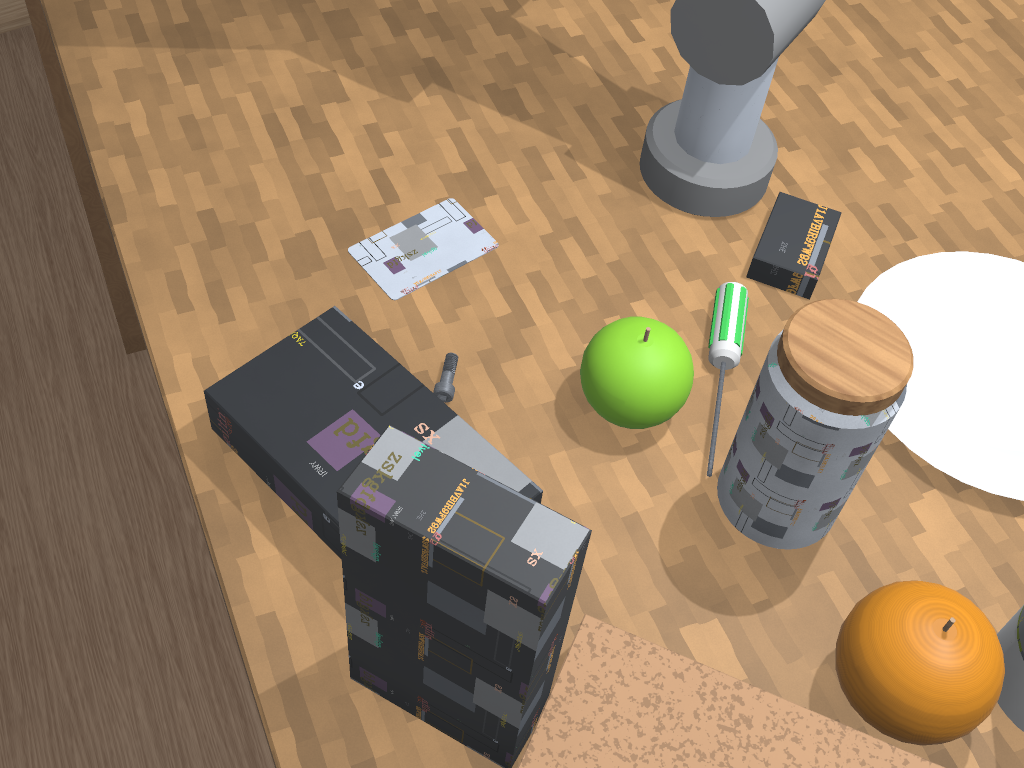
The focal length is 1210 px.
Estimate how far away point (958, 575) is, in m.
0.678
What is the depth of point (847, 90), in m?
0.927
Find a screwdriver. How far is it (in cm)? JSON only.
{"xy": [726, 342], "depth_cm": 74.1}
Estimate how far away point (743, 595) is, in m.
0.660
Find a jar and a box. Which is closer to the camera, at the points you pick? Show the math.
Jar: at (813, 421), depth ~ 58.1 cm
Box: at (794, 245), depth ~ 79.4 cm
Depths: 58.1 < 79.4
Answer: jar
